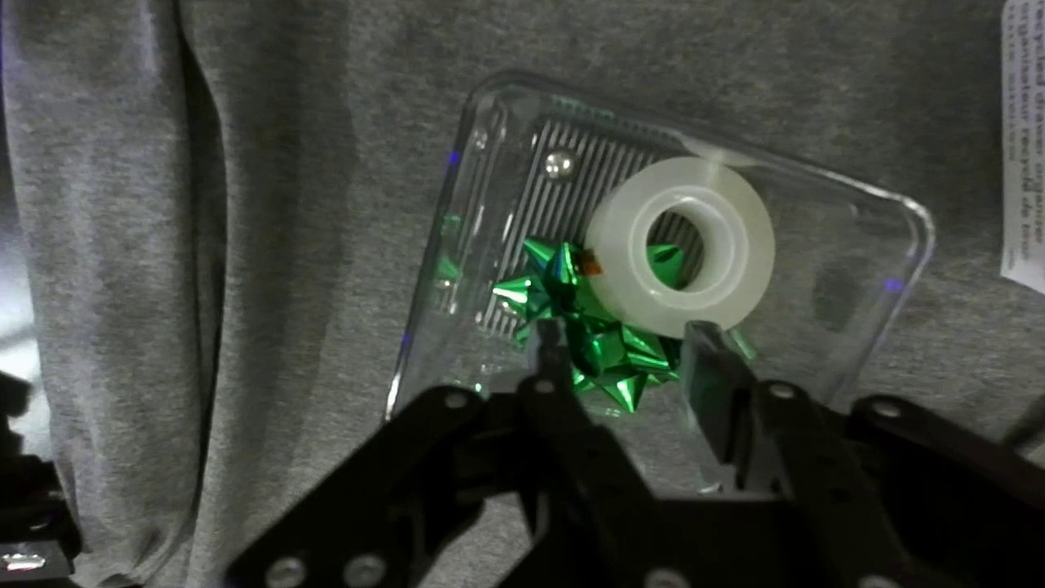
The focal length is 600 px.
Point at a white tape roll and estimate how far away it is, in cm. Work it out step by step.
Location: (739, 261)
Edge pixels: (652, 332), (714, 145)
Size in the image = sqrt((714 - 652)^2 + (332 - 145)^2) = 197 px
True size ≈ 6.4 cm
Distance = focal length * true size / size in the image = 600 * 6.4 / 197 = 19.5 cm
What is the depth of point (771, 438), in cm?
10.8
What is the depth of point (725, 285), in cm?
18.3
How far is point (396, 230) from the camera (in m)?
0.213
